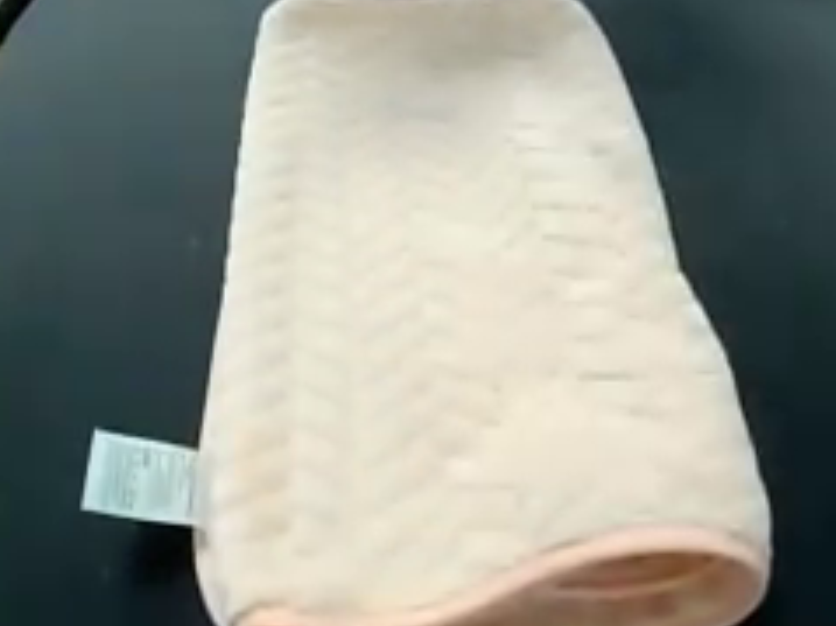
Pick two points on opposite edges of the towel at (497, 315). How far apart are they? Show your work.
True span ≈ 16.7 cm
Opposite edges: (208, 398), (676, 265)
Apparent span = sqrt((676 - 208)^2 + (398 - 265)^2) = 487 px
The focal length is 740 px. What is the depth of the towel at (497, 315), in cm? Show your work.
Distance from the camera = focal length * true span / apparent span = 740 * 16.7 / 487 = 25.4 cm
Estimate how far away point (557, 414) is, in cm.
21.6
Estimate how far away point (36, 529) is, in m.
0.25
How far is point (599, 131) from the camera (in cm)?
30.1
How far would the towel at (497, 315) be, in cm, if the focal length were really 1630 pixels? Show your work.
Distance from the camera = focal length * true span / apparent span = 1630 * 16.7 / 487 = 55.9 cm
